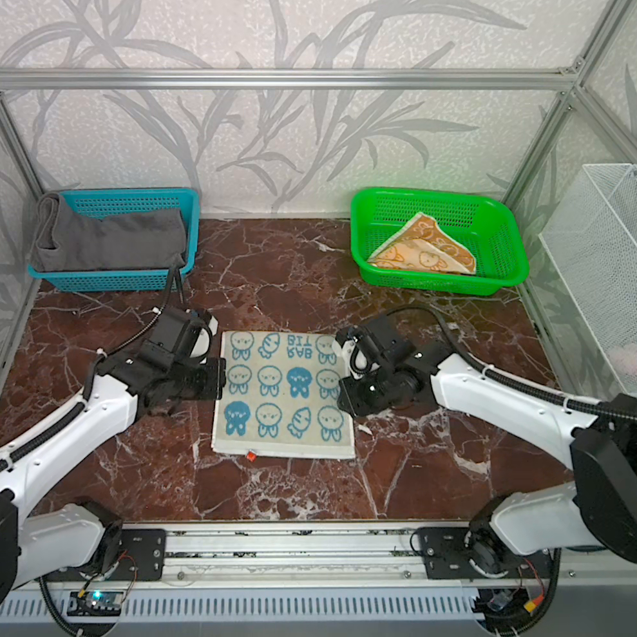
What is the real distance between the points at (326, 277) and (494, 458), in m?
0.489
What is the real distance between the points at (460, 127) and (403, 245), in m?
0.297
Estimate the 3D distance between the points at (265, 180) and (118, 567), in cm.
85.5
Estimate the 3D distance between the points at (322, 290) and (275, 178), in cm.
31.0
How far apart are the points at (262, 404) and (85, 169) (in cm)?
70.6
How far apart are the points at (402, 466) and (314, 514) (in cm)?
18.1
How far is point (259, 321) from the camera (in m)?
1.043
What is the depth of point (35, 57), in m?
0.947
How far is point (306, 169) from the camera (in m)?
1.180
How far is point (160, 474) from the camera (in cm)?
83.5
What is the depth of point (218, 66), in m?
0.965
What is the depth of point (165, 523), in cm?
79.1
